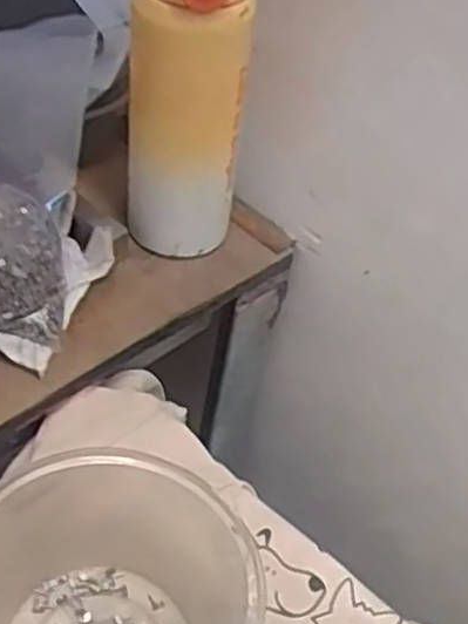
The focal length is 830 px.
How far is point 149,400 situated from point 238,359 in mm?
137

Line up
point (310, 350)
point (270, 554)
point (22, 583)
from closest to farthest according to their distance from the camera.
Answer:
point (22, 583) → point (270, 554) → point (310, 350)

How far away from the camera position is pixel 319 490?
2.300 ft

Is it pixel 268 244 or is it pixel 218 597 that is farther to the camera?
pixel 268 244

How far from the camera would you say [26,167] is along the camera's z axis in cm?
54.3

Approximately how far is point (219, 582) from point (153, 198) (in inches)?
9.64

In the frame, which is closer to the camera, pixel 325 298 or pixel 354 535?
pixel 325 298

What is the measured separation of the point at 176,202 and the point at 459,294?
19.6 cm

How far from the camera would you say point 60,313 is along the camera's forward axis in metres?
0.512

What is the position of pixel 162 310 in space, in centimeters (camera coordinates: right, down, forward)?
(-4.7, -0.1, 54.1)

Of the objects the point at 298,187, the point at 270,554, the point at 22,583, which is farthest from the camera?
the point at 298,187

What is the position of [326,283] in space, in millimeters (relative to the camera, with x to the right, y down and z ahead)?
(65, -19, 598)

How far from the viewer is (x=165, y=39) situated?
18.16 inches

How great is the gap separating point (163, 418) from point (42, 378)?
0.086 metres

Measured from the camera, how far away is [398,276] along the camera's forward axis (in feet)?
1.878

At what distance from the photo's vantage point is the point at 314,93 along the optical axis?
0.518 m

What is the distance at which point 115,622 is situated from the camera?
0.428 meters

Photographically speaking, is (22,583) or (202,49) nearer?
(22,583)

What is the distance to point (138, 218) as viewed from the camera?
556mm

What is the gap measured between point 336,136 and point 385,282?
103mm

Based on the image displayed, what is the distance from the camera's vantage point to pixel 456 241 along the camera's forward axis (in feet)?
1.758

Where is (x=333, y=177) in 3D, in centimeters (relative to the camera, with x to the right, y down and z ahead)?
(6.7, -9.0, 58.0)

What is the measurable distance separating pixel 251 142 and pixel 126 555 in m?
0.268
